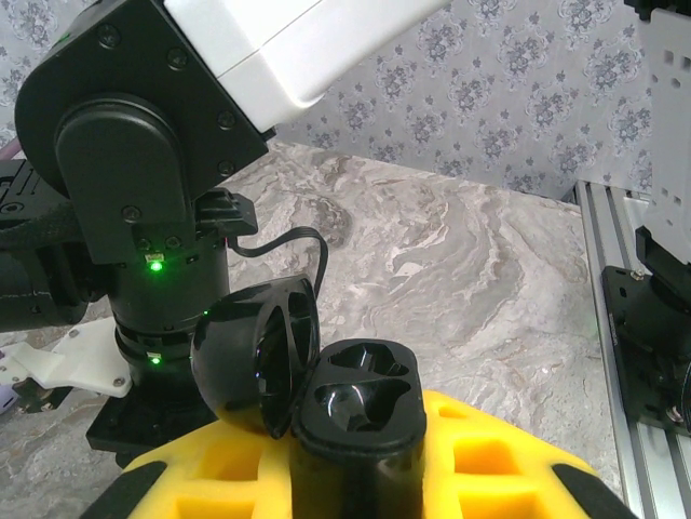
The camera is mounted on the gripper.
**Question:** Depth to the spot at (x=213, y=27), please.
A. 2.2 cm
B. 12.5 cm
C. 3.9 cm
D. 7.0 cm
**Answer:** B.

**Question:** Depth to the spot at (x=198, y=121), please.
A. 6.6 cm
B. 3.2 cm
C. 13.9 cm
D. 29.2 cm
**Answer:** C.

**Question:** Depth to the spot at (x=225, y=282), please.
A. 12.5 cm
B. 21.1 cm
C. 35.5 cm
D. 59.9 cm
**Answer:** B.

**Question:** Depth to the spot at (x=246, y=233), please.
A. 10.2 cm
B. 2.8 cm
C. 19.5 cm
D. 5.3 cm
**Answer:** C.

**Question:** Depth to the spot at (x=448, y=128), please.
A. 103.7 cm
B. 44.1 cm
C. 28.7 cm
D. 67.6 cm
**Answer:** D.

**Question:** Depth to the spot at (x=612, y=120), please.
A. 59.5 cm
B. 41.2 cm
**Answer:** A.

